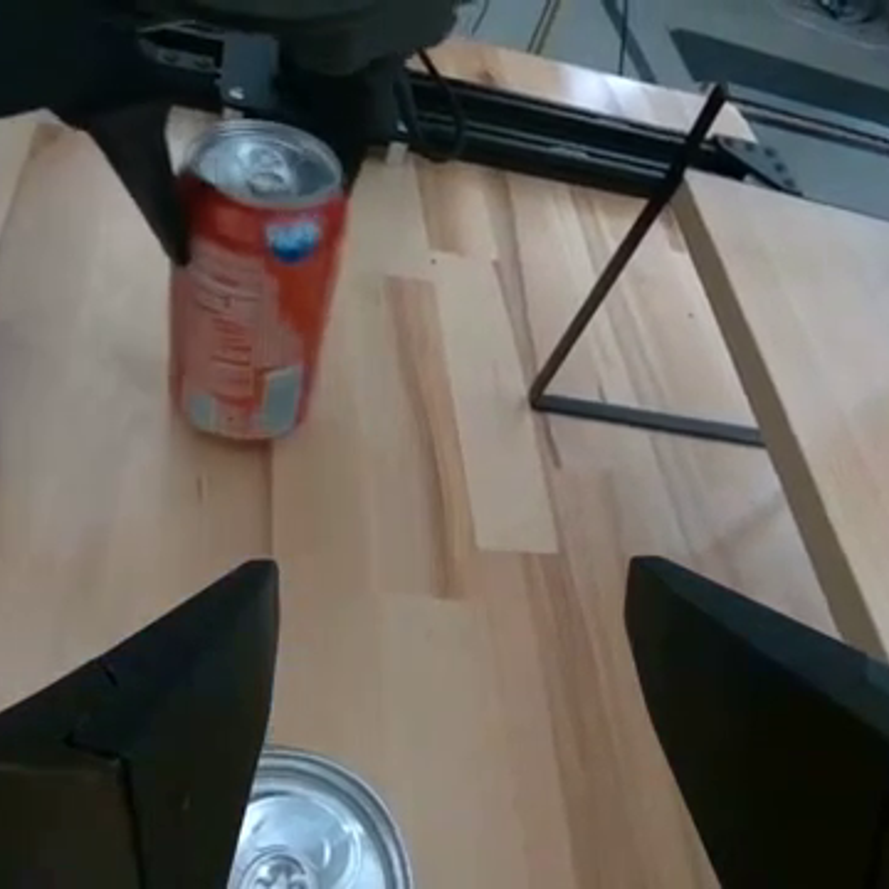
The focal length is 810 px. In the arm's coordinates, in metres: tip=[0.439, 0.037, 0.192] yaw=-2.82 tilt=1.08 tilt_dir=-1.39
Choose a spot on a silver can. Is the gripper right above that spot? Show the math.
Silver can: pixel (319, 835)
Going straight down, the gripper lands at: (338, 777)
Gap right in the image: about -0.004 m
Gap up in the image: about -0.012 m
Image right, in the arm's axes = (cos(yaw), sin(yaw)) = (cos(-2.82), sin(-2.82)) = (-0.949, -0.316)
Image up, in the arm's axes = (-sin(yaw), cos(yaw)) = (0.316, -0.949)
Move = gap right * image right + gap up * image up = -0.004 * (-0.949, -0.316) + (-0.012) * (0.316, -0.949) = (0.000, 0.013) m
New position = tip + move = (0.439, 0.037) + (0.000, 0.013) = (0.439, 0.050) m
Length of the move = sqrt(0.000^2 + 0.013^2) = 0.013 m
Lined up (within 0.02 m)? 0.013 < 0.02, so yes
